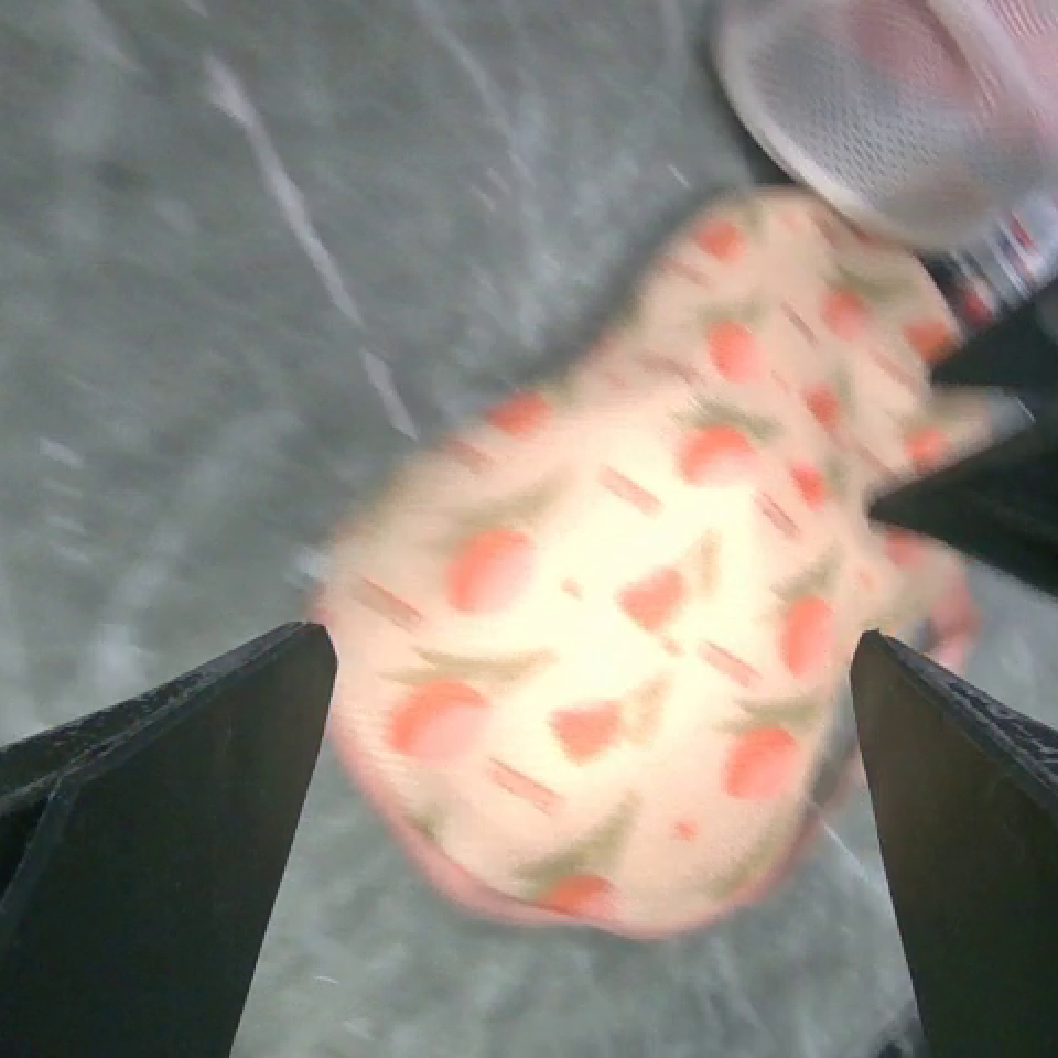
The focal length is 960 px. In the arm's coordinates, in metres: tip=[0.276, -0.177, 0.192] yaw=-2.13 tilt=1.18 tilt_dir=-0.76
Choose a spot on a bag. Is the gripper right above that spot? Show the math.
Bag: at (589, 644)
Spot straight below the gripper: (392, 700)
Gap right in the image ≈ 0.057 m
Gap up in the image ≈ 0.019 m
Image right, in the arm's axes = (cos(yaw), sin(yaw)) = (cos(-2.13), sin(-2.13)) = (-0.531, -0.848)
Image up, in the arm's axes = (-sin(yaw), cos(yaw)) = (0.848, -0.531)
Move = gap right × image right + gap up × image up = 0.057 × (-0.531, -0.848) + 0.019 × (0.848, -0.531) = (-0.014, -0.058) m
New position = tip + move = (0.276, -0.177) + (-0.014, -0.058) = (0.262, -0.235) m
Length of the move = √((-0.014)² + (-0.058)²) = 0.060 m
Lined up (within 0.02 m)? 0.060 ≥ 0.02, so no
